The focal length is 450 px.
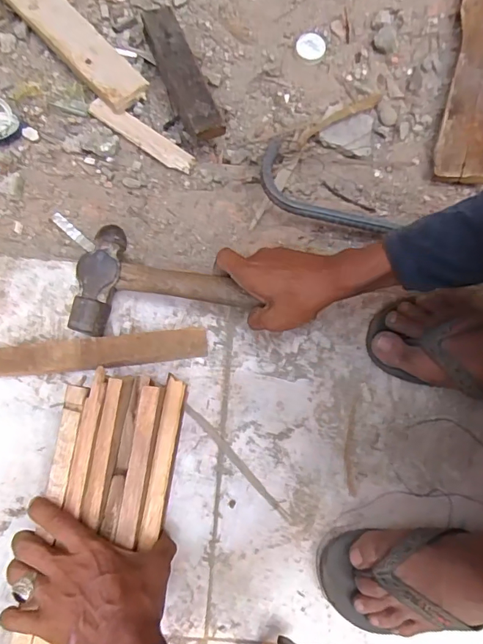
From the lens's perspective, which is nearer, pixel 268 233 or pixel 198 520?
pixel 198 520

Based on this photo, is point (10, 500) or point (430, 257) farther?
point (10, 500)

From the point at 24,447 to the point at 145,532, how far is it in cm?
16.1

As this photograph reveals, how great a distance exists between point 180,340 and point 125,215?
18.4cm

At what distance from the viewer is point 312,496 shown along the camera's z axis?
1.567ft

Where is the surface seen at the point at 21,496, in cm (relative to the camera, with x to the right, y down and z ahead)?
(-23.1, 18.3, 46.0)

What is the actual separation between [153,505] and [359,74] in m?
0.606

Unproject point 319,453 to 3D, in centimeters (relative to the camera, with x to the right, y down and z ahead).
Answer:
(8.4, 14.3, 48.6)

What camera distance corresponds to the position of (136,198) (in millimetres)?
567

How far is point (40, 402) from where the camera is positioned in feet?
1.571

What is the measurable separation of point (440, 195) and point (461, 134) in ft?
0.257

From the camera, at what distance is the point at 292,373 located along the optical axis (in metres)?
0.500

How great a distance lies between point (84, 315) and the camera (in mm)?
461

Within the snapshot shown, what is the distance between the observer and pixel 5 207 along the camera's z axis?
538 millimetres

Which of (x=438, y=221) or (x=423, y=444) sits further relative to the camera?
(x=423, y=444)

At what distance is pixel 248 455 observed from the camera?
1.577 feet

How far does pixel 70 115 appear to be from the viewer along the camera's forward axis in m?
0.606

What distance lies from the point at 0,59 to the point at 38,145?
0.148 m

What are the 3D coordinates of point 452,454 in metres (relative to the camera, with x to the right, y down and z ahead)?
(0.229, 0.145, 0.493)

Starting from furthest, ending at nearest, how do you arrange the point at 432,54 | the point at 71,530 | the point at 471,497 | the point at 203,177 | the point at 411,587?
the point at 432,54 → the point at 203,177 → the point at 471,497 → the point at 411,587 → the point at 71,530

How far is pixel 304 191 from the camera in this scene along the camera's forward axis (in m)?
0.585

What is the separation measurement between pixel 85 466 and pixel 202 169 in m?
0.392

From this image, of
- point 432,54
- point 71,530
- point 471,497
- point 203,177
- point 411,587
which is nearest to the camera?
point 71,530
